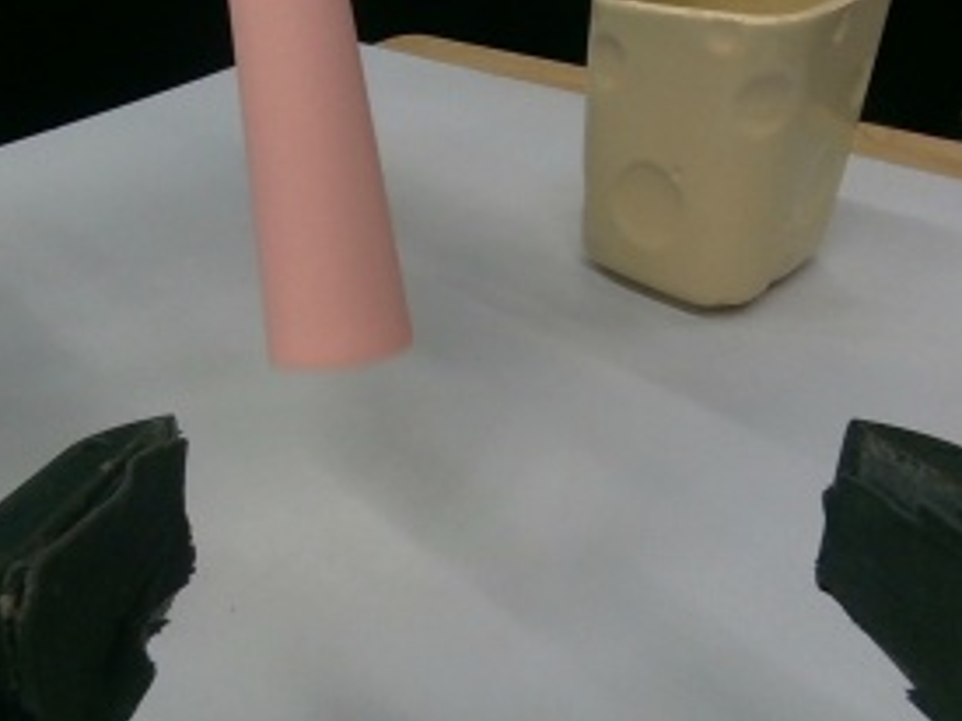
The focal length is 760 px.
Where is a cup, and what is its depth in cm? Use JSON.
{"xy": [729, 75], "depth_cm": 24.0}
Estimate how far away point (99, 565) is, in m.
0.072
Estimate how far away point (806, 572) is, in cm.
20.8
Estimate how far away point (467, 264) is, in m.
0.348
